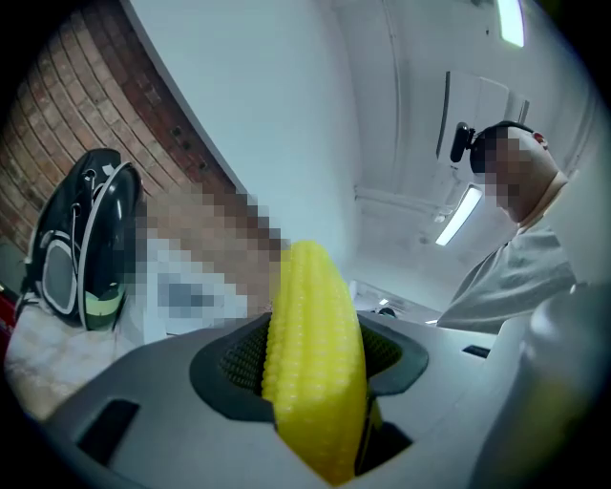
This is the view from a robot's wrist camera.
Any corn in view? Format: JSON Answer: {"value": true}
how far behind the spot at (291, 201), depth-wise, is the spot at (326, 244) in mm? Format: JSON Answer: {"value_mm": 726}
